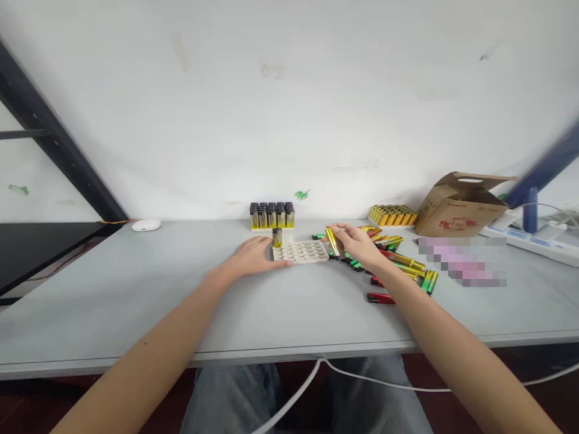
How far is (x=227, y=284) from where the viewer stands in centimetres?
31.4

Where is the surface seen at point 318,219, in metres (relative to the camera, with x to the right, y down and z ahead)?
(0.092, 0.009, 0.609)

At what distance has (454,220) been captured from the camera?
46.2 cm

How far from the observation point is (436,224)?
0.483 meters

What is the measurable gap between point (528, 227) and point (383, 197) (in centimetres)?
44.0

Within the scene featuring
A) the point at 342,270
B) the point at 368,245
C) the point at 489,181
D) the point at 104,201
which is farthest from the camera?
the point at 104,201

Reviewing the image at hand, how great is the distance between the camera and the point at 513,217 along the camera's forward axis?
490 millimetres

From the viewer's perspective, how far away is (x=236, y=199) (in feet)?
1.728

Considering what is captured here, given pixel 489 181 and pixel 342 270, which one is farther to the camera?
pixel 489 181

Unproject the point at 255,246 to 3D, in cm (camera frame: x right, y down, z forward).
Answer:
(-6.8, 7.7, 38.4)

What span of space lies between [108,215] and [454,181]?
909mm

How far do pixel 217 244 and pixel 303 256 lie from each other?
253mm

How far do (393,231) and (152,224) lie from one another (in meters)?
0.647

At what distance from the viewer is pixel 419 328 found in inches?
9.92

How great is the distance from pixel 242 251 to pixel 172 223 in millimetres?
313

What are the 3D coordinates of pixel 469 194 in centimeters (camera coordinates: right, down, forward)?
(46.4, -7.7, 47.9)

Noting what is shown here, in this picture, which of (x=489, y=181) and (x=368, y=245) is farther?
(x=489, y=181)

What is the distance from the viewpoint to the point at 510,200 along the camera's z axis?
21.91 inches

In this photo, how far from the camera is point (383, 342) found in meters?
0.271

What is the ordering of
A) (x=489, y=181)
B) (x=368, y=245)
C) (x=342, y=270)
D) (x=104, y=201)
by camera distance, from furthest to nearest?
1. (x=104, y=201)
2. (x=489, y=181)
3. (x=342, y=270)
4. (x=368, y=245)

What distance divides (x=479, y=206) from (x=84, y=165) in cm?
91.7

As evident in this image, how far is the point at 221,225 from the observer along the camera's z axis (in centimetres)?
55.5
